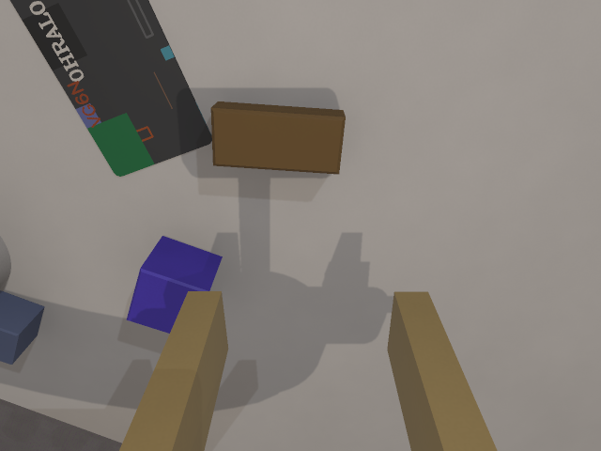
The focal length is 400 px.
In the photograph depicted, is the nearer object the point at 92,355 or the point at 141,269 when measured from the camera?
the point at 141,269

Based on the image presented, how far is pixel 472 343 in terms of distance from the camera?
24.7cm

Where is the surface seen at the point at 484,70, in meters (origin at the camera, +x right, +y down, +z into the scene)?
(0.080, -0.067, 0.176)

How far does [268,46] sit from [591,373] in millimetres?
273

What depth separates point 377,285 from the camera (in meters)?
0.23

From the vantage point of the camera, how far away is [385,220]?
210 mm

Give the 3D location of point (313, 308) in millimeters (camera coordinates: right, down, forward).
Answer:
(7, 49, 238)

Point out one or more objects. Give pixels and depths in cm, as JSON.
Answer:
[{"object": "card", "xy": [118, 78], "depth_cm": 18.0}, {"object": "cube", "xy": [170, 282], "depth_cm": 19.0}, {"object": "block", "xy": [277, 137], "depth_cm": 17.4}]

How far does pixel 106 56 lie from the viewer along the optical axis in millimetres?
176

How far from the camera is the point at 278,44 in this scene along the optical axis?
0.568 feet

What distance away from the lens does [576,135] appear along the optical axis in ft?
0.62

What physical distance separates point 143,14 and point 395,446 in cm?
30.9

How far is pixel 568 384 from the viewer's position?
26.1cm

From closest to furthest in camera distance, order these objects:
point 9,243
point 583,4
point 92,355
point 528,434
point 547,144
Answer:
point 583,4 → point 547,144 → point 9,243 → point 92,355 → point 528,434

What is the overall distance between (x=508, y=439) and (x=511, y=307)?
119mm

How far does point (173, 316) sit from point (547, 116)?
19.9 cm

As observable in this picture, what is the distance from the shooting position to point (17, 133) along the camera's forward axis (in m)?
0.19

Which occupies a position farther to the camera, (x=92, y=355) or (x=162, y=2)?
(x=92, y=355)
